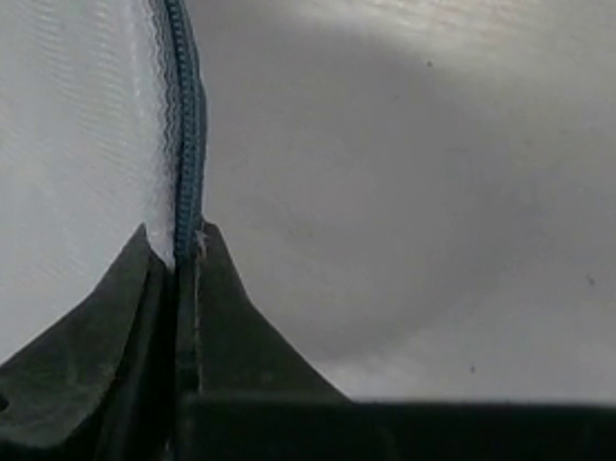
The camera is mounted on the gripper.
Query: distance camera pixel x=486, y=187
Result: I'd estimate 25.8 cm.
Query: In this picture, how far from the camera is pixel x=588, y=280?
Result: It's roughly 25.1 cm from the lens.
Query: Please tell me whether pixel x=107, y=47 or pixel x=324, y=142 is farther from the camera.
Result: Farther: pixel x=324, y=142
